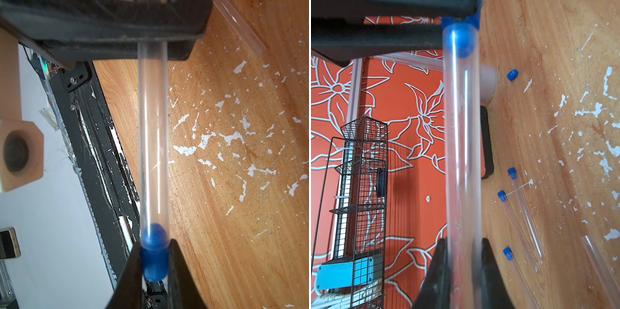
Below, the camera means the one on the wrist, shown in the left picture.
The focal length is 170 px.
Q1. Euclidean distance, fingertips → the small blue stopper near <154, 263> (millimetres)? A rough figure will do.
A1. 15 millimeters.

